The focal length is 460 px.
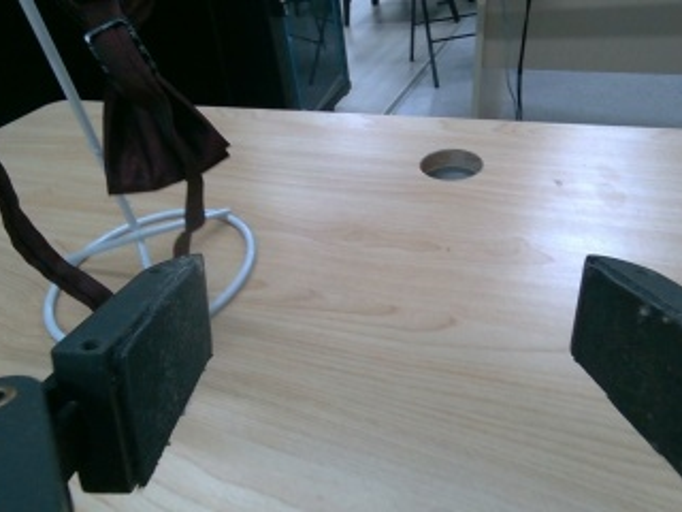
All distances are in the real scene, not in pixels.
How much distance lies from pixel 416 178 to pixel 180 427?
237 mm

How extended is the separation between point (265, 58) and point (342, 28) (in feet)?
2.76

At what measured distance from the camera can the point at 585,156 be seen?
13.78 inches

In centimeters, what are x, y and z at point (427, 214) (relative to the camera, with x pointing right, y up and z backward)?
(6.0, 2.9, -32.0)

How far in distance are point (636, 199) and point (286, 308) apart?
241 millimetres

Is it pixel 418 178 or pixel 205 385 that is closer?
pixel 205 385

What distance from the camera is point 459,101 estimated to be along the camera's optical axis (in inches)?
81.05

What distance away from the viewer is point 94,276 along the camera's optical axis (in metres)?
0.32

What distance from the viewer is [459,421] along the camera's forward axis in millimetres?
203

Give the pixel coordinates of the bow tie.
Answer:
[143,118]

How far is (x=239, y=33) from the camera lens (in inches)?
55.26

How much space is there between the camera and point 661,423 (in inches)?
2.85

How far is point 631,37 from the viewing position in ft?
3.90

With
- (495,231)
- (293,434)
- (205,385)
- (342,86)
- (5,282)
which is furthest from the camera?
(342,86)

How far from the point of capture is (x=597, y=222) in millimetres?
291

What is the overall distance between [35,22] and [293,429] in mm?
227

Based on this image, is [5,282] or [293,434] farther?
[5,282]

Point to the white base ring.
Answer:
(248, 263)

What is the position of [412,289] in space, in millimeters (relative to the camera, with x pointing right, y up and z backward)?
(42, -19, -268)
